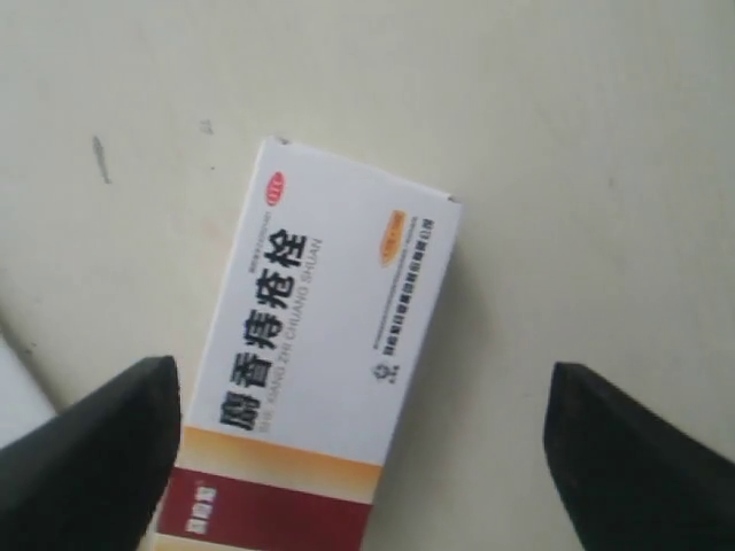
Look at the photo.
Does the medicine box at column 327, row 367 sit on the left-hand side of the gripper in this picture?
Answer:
Yes
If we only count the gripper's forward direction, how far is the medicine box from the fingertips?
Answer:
Something like 0.034 m.
